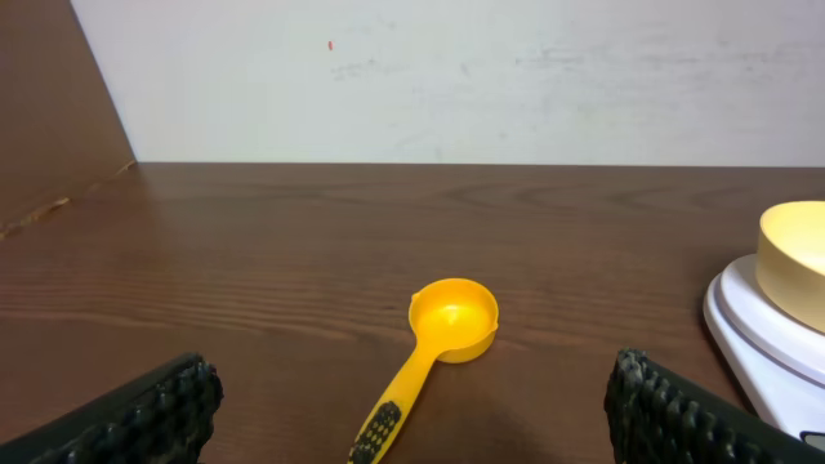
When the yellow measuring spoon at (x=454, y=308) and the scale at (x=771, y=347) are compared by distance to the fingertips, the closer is the yellow measuring spoon.
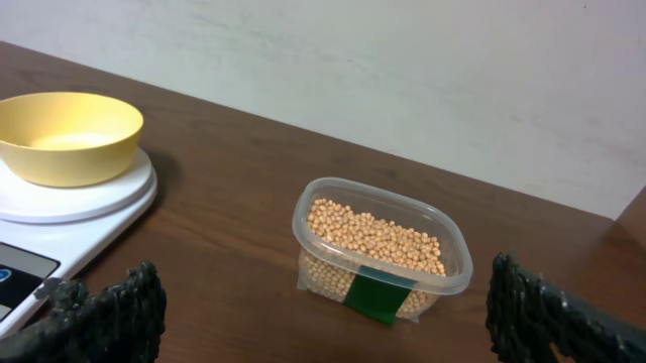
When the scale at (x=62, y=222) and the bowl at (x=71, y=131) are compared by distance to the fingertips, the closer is the scale.
